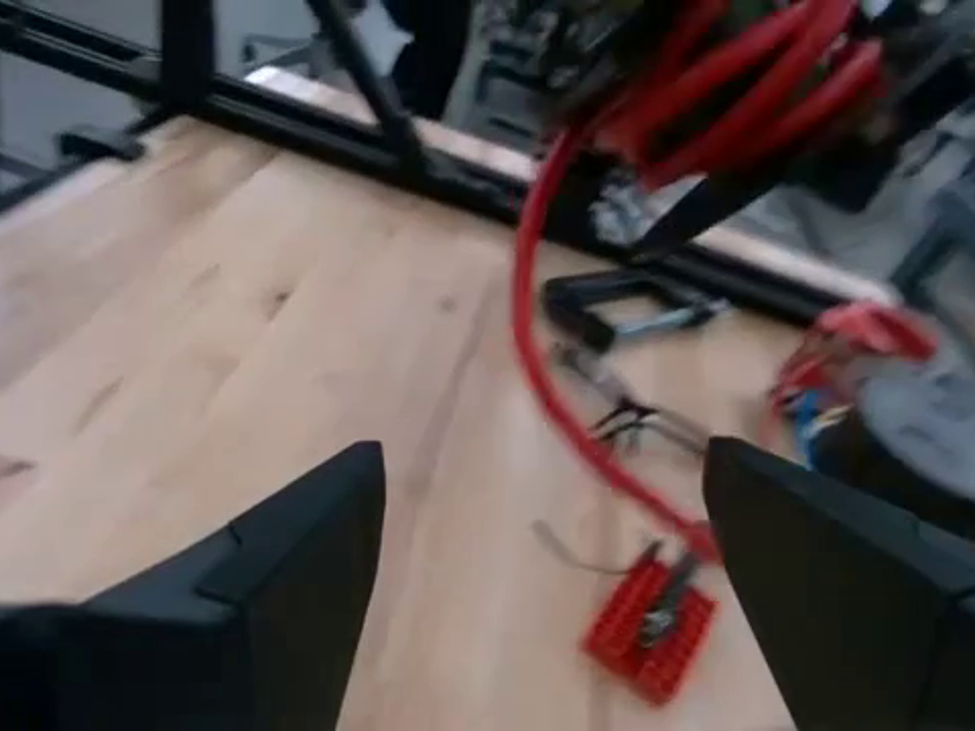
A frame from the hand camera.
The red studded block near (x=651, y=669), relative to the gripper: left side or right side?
right
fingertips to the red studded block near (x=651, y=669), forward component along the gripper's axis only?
13.0 centimetres
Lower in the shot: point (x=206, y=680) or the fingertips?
point (x=206, y=680)
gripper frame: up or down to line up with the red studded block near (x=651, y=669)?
down
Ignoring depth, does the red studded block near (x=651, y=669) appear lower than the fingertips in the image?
yes
